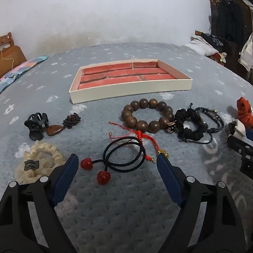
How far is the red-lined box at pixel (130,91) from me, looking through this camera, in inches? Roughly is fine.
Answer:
about 11 in
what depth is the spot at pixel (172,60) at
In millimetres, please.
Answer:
about 576 mm
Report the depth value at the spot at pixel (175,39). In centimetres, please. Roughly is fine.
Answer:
about 131 cm
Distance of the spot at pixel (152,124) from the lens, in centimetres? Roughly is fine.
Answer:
about 18 cm
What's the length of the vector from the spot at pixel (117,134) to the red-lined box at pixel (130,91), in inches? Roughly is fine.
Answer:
about 5 in
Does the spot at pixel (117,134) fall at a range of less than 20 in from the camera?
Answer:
yes
